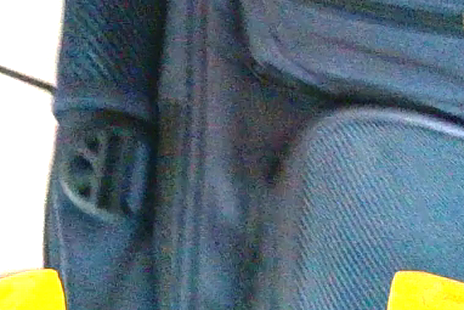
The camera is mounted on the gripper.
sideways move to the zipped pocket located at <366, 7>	0.054 meters to the right
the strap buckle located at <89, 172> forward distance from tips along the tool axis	0.054 meters
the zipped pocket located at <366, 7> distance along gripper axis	0.111 meters
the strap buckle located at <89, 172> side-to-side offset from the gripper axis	0.041 meters to the left
